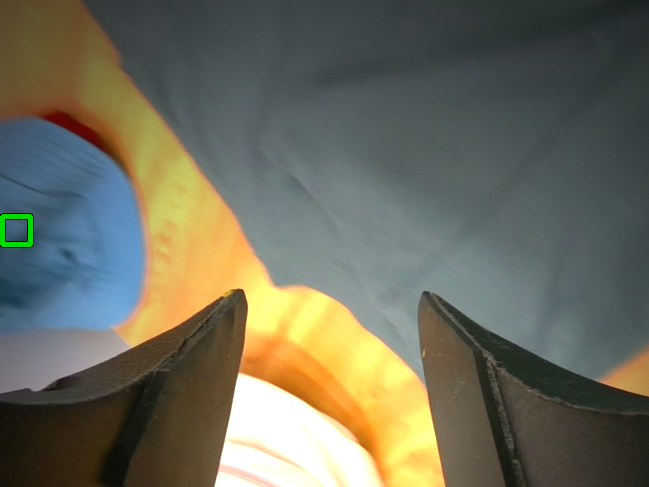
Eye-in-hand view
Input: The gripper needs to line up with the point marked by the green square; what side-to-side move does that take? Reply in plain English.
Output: 25 centimetres left or so.
